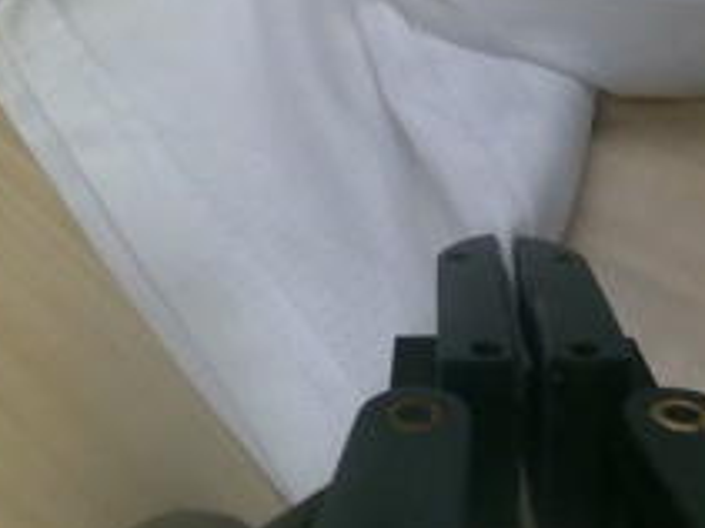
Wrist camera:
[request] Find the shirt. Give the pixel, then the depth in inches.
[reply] (x=285, y=105), 6.0 inches
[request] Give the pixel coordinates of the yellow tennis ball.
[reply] I don't see the yellow tennis ball anywhere in the frame.
